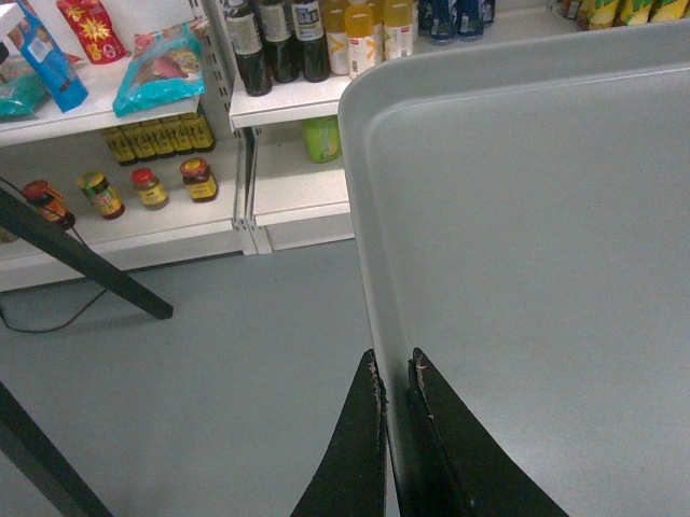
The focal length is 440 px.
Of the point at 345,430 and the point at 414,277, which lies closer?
the point at 345,430

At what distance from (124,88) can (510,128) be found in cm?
107.0

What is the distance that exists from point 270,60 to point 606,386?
114.2cm

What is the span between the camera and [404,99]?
16.8 cm

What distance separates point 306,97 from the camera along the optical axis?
104.4 centimetres

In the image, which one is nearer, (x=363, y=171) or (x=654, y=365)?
(x=654, y=365)

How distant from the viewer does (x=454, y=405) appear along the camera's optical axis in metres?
0.079

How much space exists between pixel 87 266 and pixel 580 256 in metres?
0.995

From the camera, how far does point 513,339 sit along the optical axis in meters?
0.110

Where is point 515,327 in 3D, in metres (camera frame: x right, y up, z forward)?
(0.042, -0.015, 0.112)

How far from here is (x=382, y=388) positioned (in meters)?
0.084

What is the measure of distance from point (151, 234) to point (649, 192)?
4.045ft

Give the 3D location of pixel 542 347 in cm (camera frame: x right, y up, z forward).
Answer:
(4.7, -2.0, 10.9)

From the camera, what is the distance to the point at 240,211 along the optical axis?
1220 mm

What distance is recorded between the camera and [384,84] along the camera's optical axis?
163mm

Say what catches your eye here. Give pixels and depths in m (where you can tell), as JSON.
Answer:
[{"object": "dark stand leg", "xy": [87, 260], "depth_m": 0.894}, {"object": "grey floor", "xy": [216, 367]}]

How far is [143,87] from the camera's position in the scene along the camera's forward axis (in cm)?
95.1

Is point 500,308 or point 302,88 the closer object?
point 500,308
